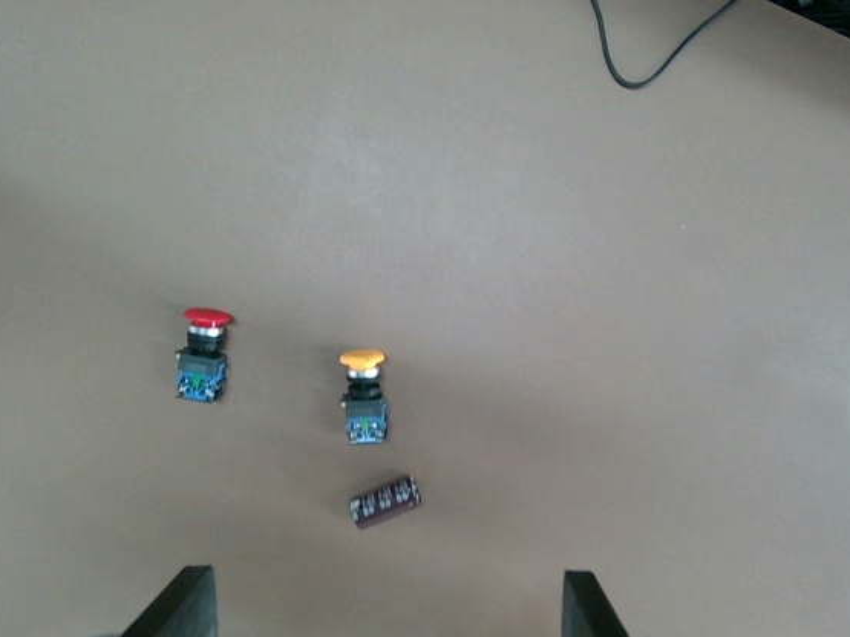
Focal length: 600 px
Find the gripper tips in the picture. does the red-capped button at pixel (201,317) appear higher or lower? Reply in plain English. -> In the picture, the red-capped button at pixel (201,317) appears higher than the gripper tips.
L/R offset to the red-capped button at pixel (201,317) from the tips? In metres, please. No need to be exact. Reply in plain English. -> The lateral move that lines the hand up with the red-capped button at pixel (201,317) is 0.18 m left.
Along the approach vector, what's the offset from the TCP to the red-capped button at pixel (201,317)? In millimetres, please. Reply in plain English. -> Projected onto the approach axis, the distance from the fingertips to the red-capped button at pixel (201,317) comes to 351 mm.
